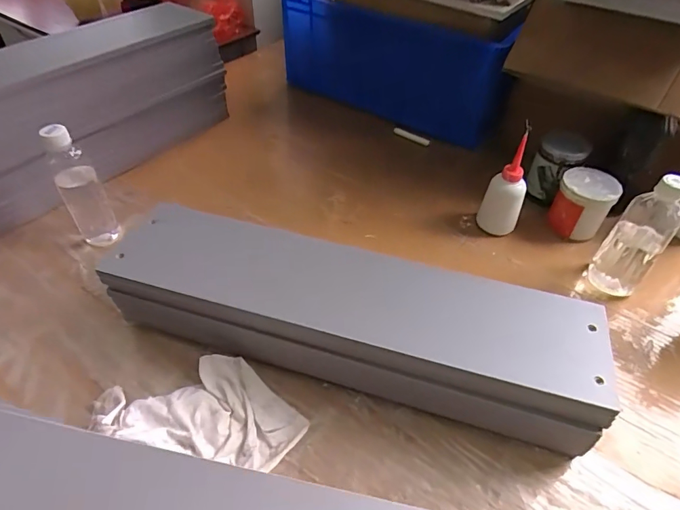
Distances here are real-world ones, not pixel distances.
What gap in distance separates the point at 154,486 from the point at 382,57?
0.903 meters

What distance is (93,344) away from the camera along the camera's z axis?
56.1 centimetres

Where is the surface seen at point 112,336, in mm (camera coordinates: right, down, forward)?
(-297, 106, 573)

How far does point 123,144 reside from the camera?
0.739 meters

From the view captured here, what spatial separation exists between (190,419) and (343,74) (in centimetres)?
86.6

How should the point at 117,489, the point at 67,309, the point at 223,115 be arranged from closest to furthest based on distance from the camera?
1. the point at 117,489
2. the point at 67,309
3. the point at 223,115

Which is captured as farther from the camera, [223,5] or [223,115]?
[223,5]

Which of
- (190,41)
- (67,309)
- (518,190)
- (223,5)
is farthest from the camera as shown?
(223,5)

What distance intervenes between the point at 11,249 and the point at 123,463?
45.2 cm

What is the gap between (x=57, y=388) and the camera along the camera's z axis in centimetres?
51.0

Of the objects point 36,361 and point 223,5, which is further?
point 223,5

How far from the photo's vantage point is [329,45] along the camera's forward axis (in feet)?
3.248

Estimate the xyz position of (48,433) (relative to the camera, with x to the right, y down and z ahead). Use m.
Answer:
(-0.267, 0.164, 0.403)

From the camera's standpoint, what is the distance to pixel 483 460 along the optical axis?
1.541 ft

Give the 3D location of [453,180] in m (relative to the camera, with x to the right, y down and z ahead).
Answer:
(0.223, -0.145, 0.857)

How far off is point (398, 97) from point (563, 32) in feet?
1.370

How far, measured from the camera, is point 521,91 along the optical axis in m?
0.788

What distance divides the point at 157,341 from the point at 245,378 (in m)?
0.140

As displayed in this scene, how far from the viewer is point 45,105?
59.4 cm

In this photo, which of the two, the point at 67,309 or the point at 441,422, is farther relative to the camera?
the point at 67,309

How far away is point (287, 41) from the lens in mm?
1043

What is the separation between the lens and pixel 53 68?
601mm

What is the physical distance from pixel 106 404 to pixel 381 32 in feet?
2.676
